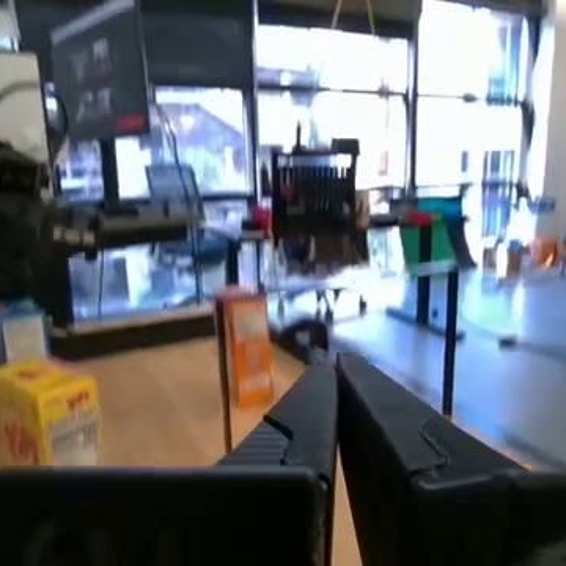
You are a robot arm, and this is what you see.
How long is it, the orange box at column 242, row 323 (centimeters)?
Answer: 13.1
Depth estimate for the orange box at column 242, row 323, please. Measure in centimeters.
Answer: 55.2
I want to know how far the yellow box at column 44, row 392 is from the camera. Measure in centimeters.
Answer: 33.7
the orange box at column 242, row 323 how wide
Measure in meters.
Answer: 0.050
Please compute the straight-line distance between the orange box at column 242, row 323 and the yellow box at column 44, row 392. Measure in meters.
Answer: 0.244
